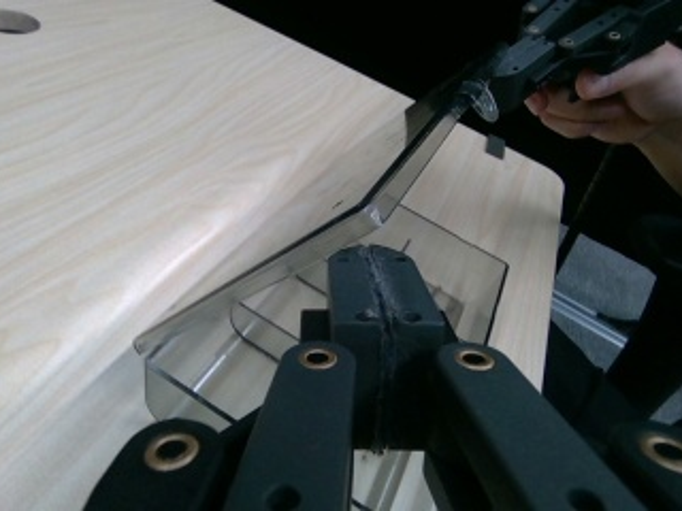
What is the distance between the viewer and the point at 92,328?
0.223 m

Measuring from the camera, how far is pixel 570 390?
15.75 inches

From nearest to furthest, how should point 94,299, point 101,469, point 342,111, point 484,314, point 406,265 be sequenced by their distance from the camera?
1. point 406,265
2. point 101,469
3. point 94,299
4. point 484,314
5. point 342,111

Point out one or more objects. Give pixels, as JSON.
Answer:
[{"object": "lid", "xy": [301, 265]}]

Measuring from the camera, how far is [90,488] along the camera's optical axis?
0.178 meters

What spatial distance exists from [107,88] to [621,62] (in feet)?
1.203

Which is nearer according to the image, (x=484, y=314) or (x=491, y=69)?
(x=491, y=69)

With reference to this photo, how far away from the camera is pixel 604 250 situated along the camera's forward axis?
172.0cm

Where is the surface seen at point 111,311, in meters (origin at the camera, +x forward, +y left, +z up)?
(0.233, 0.118, -0.029)

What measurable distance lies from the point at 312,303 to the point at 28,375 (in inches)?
5.74

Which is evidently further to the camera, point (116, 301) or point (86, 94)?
point (86, 94)

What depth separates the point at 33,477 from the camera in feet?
0.569

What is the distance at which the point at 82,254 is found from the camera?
0.251 metres

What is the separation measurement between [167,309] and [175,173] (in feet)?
0.394

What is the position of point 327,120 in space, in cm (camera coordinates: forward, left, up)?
(44.5, 1.4, 13.0)

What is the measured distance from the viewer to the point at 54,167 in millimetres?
292

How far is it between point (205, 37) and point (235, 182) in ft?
0.812

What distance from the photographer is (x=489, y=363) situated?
72 millimetres
